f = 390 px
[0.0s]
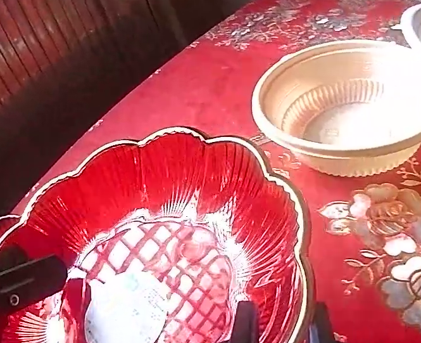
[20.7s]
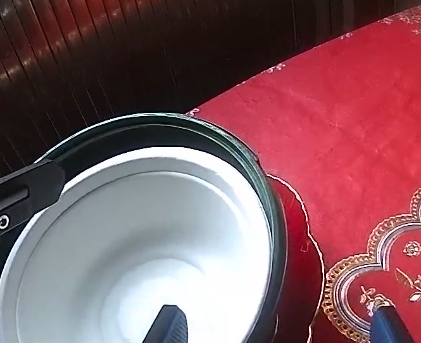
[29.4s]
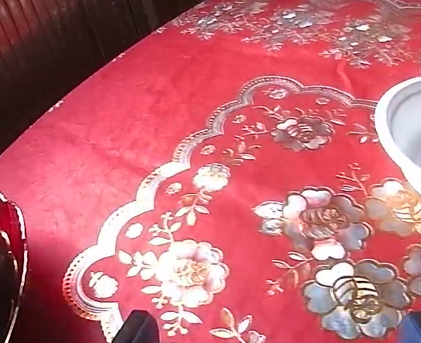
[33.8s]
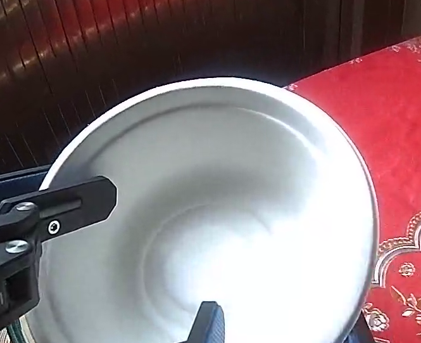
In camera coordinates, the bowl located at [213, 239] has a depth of 16.5 cm.
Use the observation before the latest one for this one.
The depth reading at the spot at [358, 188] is 25.6 cm.
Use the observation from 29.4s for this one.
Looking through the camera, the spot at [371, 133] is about 29.0 cm away.
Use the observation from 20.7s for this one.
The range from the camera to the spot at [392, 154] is 27.6 cm.
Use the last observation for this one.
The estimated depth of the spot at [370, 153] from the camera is 32.8 cm.
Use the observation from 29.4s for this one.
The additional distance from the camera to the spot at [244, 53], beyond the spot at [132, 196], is 12.2 cm.
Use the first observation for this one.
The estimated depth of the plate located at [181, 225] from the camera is 17.9 cm.
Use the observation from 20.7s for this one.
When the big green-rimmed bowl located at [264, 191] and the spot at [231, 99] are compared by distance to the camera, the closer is the big green-rimmed bowl located at [264, 191].
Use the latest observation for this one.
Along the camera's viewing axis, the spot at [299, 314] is 11.9 cm out.
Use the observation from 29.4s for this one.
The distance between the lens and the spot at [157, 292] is 23.5 cm.
